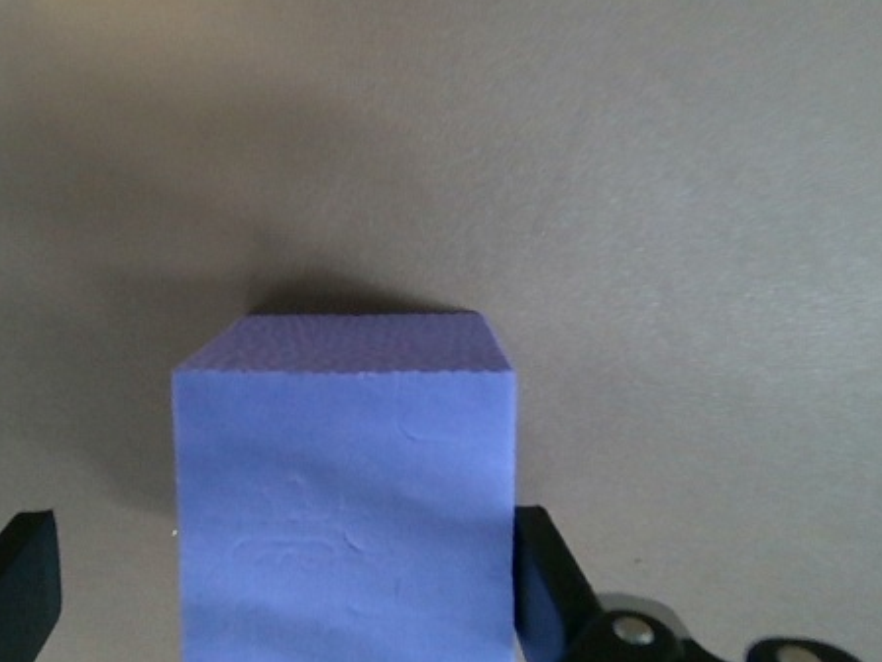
### How far are you from the purple block near (344, 509)? Measure from the fingertips. [cm]
3.6 centimeters

